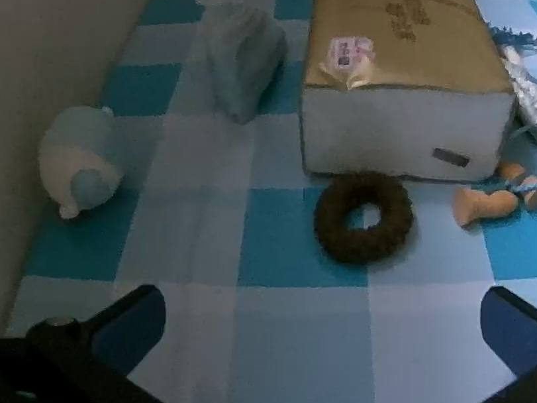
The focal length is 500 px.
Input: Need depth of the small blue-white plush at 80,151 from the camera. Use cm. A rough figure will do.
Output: Estimated at 20 cm.
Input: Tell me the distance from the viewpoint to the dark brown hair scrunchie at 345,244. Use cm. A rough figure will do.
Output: It's about 20 cm away.
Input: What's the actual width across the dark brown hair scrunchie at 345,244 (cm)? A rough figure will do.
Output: Roughly 4 cm.
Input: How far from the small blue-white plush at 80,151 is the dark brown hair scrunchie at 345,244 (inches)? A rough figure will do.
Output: Approximately 5 in.
